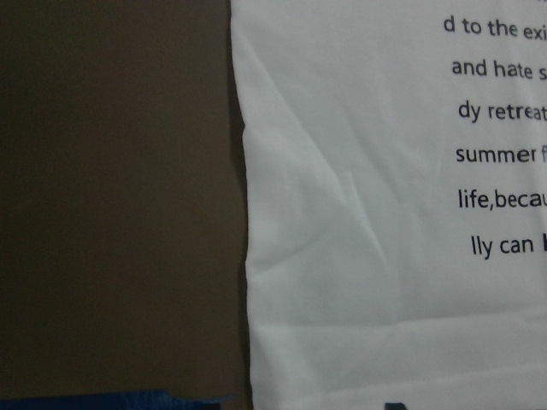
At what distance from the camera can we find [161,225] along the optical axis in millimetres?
162

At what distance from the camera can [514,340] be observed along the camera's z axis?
0.19 metres

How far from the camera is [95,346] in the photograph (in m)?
0.15

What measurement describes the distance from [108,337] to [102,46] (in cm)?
11.7

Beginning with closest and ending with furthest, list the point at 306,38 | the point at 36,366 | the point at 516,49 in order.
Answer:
the point at 36,366, the point at 306,38, the point at 516,49

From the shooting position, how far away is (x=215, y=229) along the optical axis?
0.546ft

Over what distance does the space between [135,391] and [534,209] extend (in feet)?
0.66

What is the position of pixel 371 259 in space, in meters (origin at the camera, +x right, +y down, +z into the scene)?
(0.044, 0.023, 0.178)

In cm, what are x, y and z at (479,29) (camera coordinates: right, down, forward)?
(10.5, -9.1, 20.3)

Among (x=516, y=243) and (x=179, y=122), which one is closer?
(x=179, y=122)

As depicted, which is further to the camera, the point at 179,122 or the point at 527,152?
the point at 527,152

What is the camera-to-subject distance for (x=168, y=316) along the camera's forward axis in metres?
0.16

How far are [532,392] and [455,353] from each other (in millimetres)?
45

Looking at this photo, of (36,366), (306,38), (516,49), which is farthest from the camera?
(516,49)

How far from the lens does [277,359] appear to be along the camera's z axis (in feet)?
0.54

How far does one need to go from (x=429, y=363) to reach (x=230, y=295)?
0.10 metres

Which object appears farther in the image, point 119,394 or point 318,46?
point 318,46

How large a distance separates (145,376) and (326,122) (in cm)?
13.0

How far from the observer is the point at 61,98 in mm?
158

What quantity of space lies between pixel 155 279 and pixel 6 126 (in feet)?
0.27

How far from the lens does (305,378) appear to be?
166 mm

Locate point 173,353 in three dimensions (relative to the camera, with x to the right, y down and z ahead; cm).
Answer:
(-4.0, 5.8, 15.8)

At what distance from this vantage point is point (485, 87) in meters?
0.20
